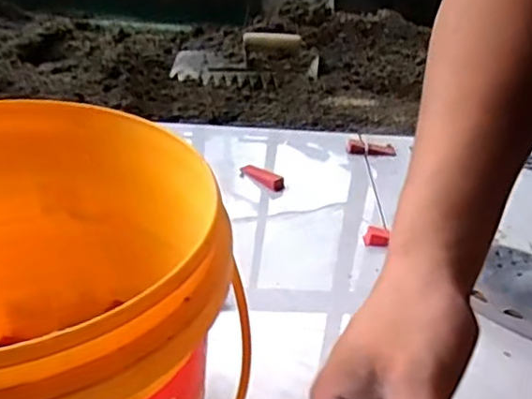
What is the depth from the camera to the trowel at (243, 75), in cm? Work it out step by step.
Edges: (173, 60), (320, 60)
Actual size across the line of sight ≈ 28.2 cm
Size in the image = 320 - 173 = 147 px
Focal length ≈ 600 px
Depth = focal length × actual size / size in the image = 600 × 28.2 / 147 = 115.1 cm
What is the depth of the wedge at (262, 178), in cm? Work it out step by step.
Edges: (242, 166), (284, 189)
Actual size across the line of sight ≈ 6.4 cm
Size in the image = √((284 - 242)² + (189 - 166)²) = 48 px
Depth = focal length × actual size / size in the image = 600 × 6.4 / 48 = 80.0 cm
